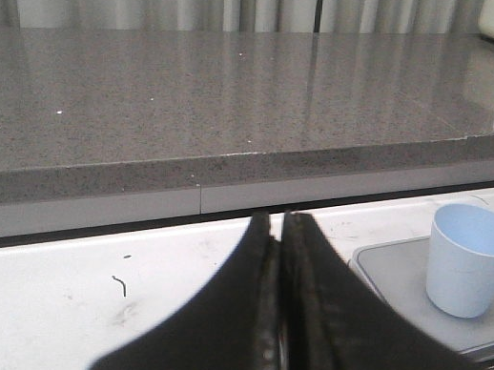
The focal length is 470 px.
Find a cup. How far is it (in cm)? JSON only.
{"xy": [482, 256], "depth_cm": 38.5}
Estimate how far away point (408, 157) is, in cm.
64.3
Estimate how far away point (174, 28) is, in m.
1.12
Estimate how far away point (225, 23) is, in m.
1.14
